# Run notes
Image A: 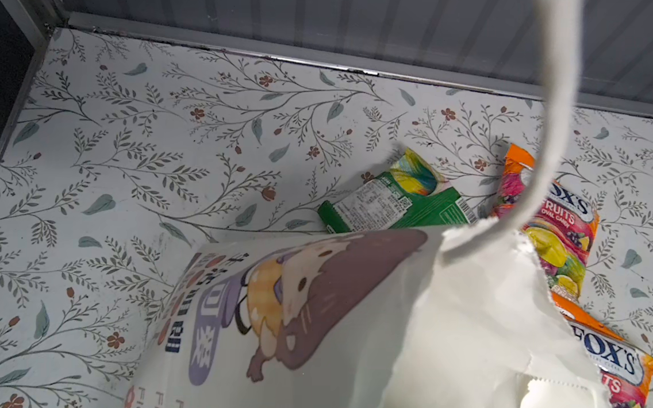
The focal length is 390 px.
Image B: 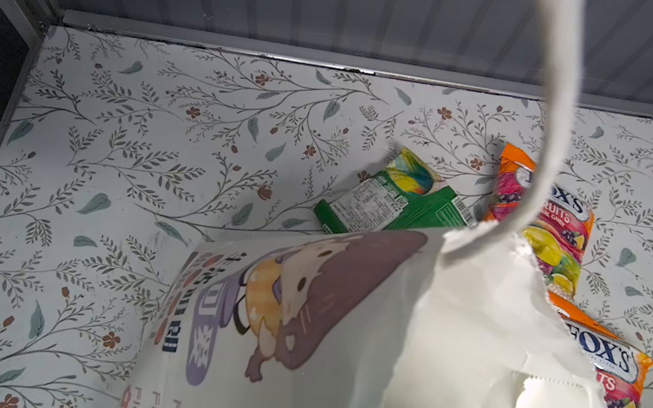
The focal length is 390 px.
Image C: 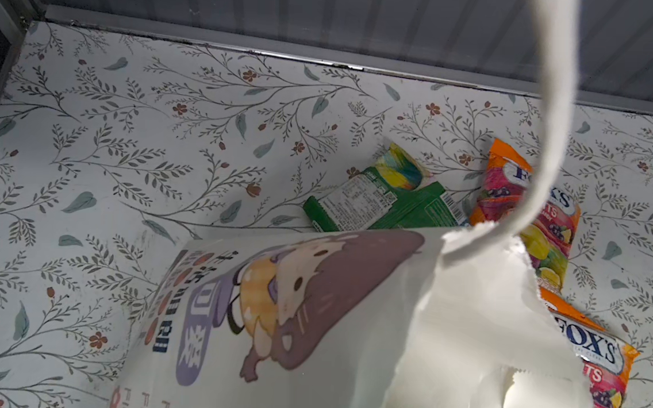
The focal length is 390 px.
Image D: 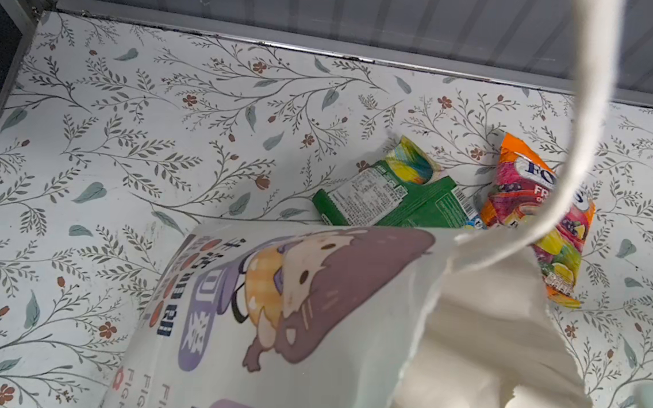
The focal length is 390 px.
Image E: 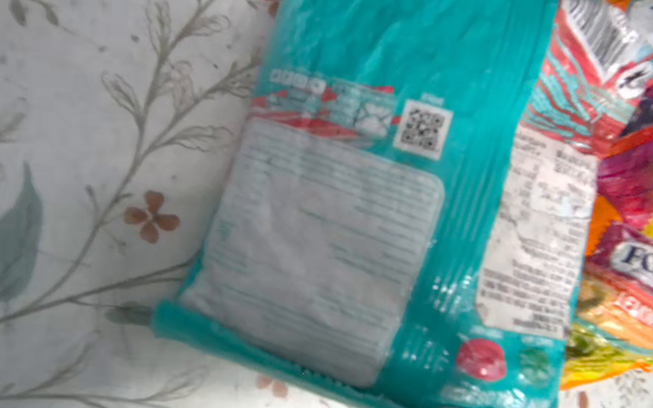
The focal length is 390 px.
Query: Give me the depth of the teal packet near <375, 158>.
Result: about 10.0 cm
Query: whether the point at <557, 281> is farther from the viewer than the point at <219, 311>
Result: yes
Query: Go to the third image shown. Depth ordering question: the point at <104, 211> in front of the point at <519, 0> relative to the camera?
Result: yes
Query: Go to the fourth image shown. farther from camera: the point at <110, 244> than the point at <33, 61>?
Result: no
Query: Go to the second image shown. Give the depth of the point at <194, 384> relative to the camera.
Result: about 15.2 cm
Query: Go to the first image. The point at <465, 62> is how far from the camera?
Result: about 55.8 cm
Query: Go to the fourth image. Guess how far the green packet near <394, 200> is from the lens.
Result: about 40.9 cm
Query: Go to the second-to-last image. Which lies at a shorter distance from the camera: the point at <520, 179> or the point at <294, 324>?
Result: the point at <294, 324>
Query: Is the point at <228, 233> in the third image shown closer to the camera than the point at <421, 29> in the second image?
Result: yes
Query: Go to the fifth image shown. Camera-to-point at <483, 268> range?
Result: about 10.8 cm
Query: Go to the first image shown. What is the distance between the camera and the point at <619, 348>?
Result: about 37.2 cm
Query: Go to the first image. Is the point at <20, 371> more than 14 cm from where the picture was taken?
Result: yes
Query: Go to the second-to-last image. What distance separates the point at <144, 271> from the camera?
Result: about 37.8 cm
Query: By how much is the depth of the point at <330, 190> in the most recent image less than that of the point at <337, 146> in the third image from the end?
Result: 37.3 cm
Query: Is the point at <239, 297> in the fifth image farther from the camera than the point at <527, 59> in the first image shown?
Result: no
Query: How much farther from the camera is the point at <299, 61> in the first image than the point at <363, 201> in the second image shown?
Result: 10.2 cm
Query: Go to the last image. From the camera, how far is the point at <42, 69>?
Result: about 10.9 cm
